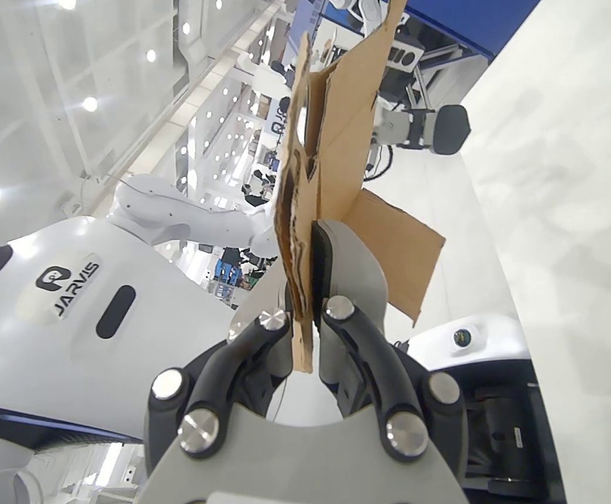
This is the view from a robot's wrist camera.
Is distance camera to the spot at pixel (398, 357) smaller than 20 centimetres? Answer: yes
What's the camera depth reading for the spot at pixel (52, 179)? In cm, please. Answer: 397 centimetres
How far back from the lens is the spot at pixel (513, 355)? In cm, please. Answer: 60 centimetres
From the camera's point of view, is the spot at pixel (470, 30) or the spot at pixel (380, 300) farther away? Answer: the spot at pixel (470, 30)
Does the spot at pixel (25, 171) sit beyond the 800 centimetres mark from the camera? Answer: no
